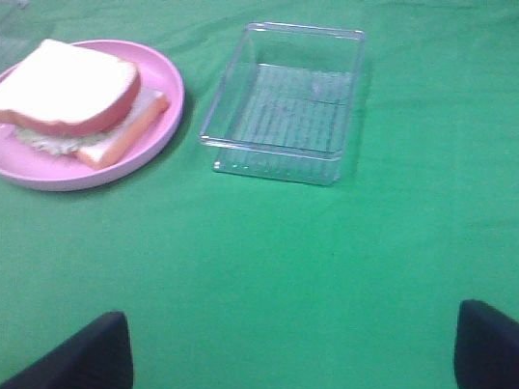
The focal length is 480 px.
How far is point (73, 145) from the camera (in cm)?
45.3
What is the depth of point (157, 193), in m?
0.45
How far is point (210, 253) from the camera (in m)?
0.41
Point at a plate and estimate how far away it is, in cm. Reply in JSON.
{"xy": [24, 166], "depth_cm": 45.8}
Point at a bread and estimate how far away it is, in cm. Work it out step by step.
Pixel: (69, 91)
Edges: (6, 77), (130, 106)
Size in pixels = sqrt((130 - 6)**2 + (106 - 77)**2) = 127 px
Real size ~ 12.6 cm
Depth = focal length * real size / size in pixels = 480 * 12.6 / 127 = 47.6 cm
